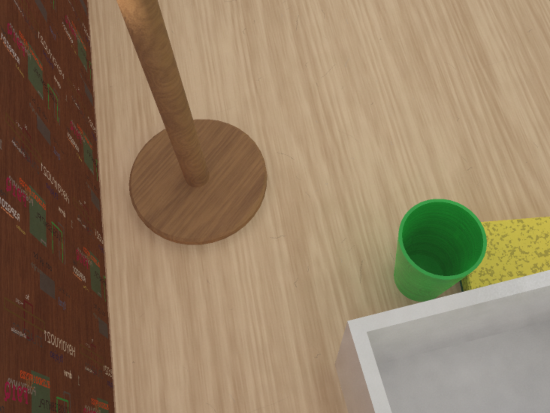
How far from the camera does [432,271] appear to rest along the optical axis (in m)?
0.599

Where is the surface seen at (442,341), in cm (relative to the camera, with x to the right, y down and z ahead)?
(15.0, 12.1, 53.3)

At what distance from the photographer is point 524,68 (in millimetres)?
703

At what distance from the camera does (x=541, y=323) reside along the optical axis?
0.574 meters

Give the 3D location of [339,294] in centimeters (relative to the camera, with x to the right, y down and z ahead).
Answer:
(6.5, 8.8, 59.7)

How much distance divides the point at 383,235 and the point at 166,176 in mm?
241

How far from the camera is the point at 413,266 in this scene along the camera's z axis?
1.626 feet

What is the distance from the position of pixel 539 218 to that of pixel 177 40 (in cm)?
46.6

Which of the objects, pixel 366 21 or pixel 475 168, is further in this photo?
pixel 366 21

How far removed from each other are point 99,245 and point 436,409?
2.678 feet

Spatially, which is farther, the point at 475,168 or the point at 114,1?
the point at 114,1

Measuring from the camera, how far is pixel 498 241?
1.919ft

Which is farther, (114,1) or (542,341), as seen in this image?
(114,1)

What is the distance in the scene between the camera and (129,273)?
2.018 feet

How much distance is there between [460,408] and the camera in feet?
1.786

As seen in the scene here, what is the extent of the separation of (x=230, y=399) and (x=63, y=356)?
16.25 inches

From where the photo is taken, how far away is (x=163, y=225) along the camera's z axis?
0.621m

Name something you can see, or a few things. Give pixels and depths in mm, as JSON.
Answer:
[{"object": "cup", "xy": [436, 248], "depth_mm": 586}]
